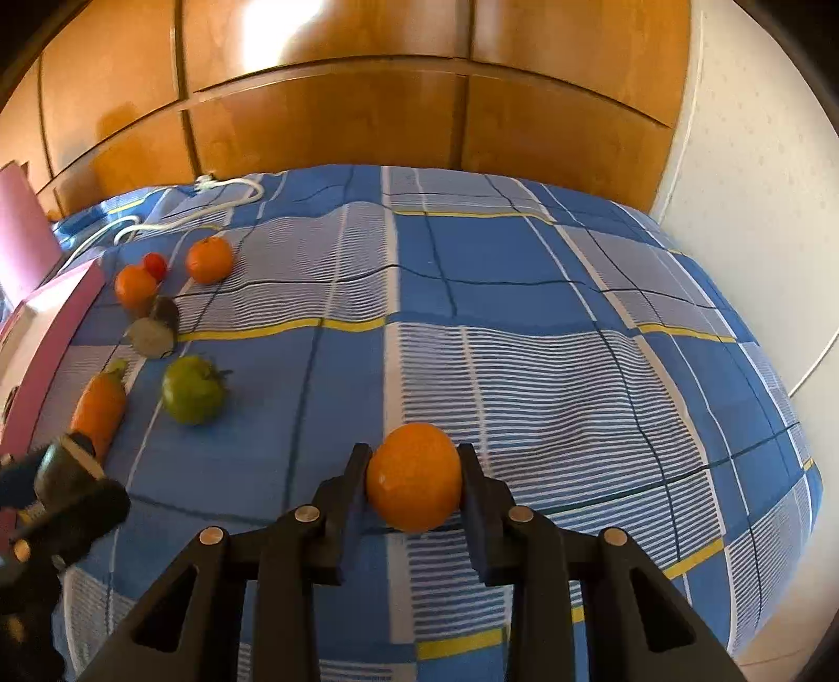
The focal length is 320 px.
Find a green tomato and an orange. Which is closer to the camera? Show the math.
Green tomato: at (191, 388), depth ≈ 11.6 cm
Orange: at (415, 474), depth ≈ 9.4 cm
Depths: 9.4 < 11.6
Answer: orange
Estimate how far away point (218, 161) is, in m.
0.331
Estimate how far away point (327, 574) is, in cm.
6.2
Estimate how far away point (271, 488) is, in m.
0.113
